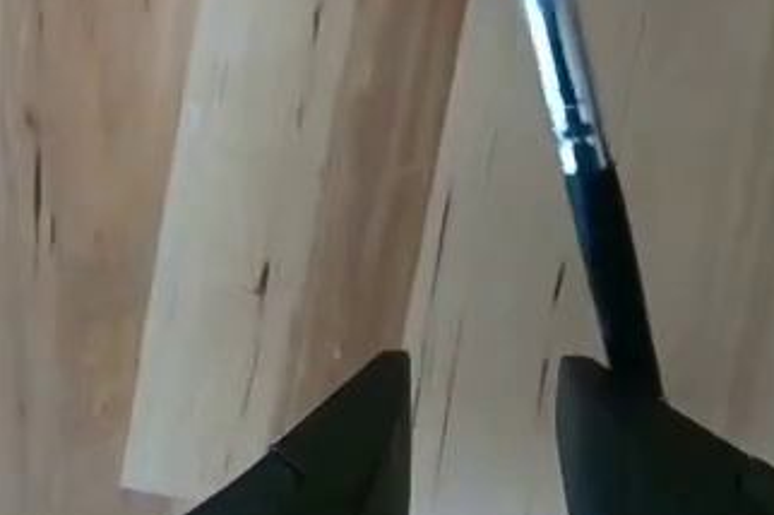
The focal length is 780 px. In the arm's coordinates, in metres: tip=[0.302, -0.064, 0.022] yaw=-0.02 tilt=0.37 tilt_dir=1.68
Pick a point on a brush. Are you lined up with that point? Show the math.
Brush: at (578, 160)
Going straight down, the gripper lands at: (493, 375)
Offset right in the image ≈ 0.014 m
Offset up in the image ≈ 0.035 m
Image right, in the arm's axes = (cos(yaw), sin(yaw)) = (cos(-0.02), sin(-0.02)) = (1.000, -0.020)
Image up, in the arm's axes = (-sin(yaw), cos(yaw)) = (0.020, 1.000)
Move = offset right × image right + offset up × image up = 0.014 × (1.000, -0.020) + 0.035 × (0.020, 1.000) = (0.015, 0.035) m
New position = tip + move = (0.302, -0.064) + (0.015, 0.035) = (0.317, -0.029) m
Length of the move = √(0.015² + 0.035²) = 0.038 m
Lined up (within 0.02 m)? 0.038 ≥ 0.02, so no
